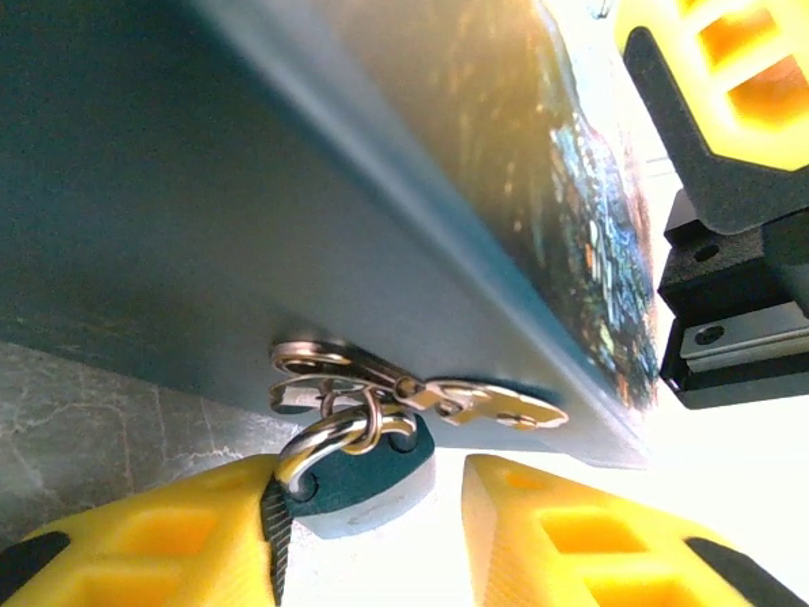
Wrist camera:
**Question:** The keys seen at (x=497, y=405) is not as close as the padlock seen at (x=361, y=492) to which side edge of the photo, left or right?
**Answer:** left

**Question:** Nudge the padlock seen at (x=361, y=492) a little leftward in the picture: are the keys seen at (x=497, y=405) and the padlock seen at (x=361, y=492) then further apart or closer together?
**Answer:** further apart

